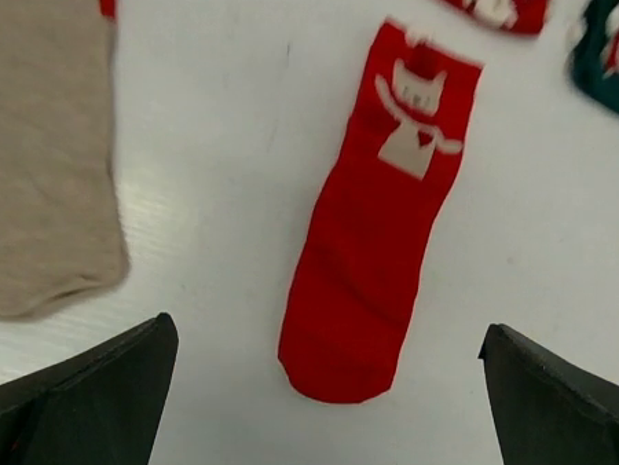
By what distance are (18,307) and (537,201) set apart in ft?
1.113

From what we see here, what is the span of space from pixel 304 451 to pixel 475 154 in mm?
231

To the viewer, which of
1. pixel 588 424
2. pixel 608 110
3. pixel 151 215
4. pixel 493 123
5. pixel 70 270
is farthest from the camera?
pixel 608 110

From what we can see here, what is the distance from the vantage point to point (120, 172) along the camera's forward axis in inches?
12.33

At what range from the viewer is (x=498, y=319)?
372 millimetres

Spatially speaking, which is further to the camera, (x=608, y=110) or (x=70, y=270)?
(x=608, y=110)

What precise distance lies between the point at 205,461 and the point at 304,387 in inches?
2.83

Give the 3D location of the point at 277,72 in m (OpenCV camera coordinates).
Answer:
(-0.019, -0.099, 0.342)

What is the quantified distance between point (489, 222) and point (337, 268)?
0.121 m

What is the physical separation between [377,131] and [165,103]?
0.125 meters

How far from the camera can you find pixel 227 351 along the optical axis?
321mm

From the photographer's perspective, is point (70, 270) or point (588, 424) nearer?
point (588, 424)

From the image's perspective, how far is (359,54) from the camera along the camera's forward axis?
0.358 meters

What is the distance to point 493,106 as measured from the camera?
38.3 centimetres

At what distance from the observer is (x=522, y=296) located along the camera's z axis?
1.241ft

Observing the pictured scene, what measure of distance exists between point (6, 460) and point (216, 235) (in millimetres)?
249

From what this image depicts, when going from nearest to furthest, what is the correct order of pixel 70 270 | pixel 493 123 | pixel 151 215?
pixel 70 270 → pixel 151 215 → pixel 493 123

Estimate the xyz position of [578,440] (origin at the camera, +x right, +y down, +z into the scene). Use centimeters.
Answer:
(4.4, 3.4, 8.3)

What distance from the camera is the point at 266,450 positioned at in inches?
12.69

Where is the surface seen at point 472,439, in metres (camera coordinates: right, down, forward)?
(0.114, 0.144, 0.359)

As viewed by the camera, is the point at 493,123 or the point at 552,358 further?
the point at 493,123

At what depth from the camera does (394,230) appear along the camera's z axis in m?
0.344

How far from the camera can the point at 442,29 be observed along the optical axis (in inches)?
14.82
